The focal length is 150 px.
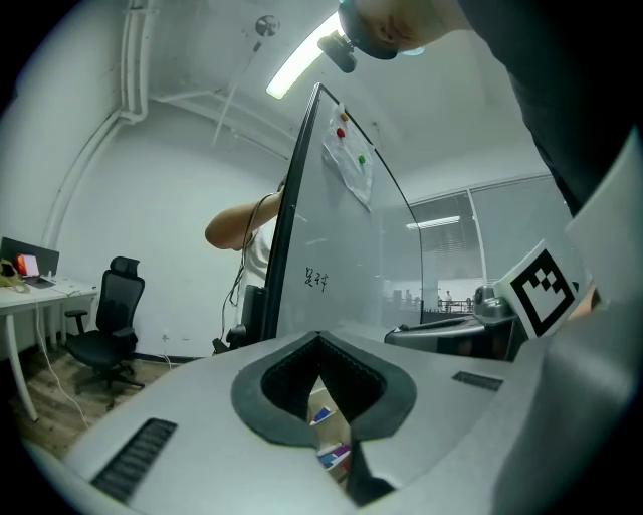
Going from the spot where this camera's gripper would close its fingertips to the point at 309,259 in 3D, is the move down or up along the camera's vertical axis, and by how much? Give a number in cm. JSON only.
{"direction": "up", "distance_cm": 5.2}

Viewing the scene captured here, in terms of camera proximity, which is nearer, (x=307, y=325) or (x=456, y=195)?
(x=307, y=325)

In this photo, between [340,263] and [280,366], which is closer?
[280,366]

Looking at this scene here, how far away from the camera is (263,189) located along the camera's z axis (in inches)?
89.62

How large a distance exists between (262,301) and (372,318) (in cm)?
30.5

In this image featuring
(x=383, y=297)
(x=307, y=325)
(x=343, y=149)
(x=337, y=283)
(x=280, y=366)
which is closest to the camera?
(x=280, y=366)

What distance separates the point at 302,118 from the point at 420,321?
3028mm

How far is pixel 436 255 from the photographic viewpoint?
1.619 metres

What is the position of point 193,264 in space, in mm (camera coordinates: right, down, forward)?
(-1542, 74, 1527)

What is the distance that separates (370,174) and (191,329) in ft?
7.483

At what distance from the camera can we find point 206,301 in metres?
1.591

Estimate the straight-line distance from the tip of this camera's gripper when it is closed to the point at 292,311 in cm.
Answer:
9.5

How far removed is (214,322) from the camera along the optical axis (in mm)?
1622

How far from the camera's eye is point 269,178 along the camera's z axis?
2356 millimetres

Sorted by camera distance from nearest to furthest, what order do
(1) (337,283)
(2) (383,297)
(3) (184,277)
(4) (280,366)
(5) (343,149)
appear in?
(4) (280,366)
(1) (337,283)
(5) (343,149)
(2) (383,297)
(3) (184,277)

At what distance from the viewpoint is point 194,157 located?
1.503 meters

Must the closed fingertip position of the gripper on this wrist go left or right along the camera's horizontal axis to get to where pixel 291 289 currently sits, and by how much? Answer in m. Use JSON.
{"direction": "left", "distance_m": 0.045}

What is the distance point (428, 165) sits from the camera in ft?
5.697

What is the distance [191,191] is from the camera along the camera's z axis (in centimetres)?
151.8

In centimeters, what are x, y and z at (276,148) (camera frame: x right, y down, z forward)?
(-73.0, -183.9, 216.6)

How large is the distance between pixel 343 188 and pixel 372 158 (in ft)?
0.955

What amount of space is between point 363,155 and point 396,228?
315 millimetres

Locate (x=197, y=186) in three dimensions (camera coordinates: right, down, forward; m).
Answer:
(-1.626, -0.946, 1.572)

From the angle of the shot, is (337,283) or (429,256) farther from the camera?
(429,256)

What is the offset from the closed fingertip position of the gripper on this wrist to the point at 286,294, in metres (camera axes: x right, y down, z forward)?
(-0.051, -0.007, 0.077)

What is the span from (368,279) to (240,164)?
2.624 m

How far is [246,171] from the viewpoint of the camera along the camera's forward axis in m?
2.071
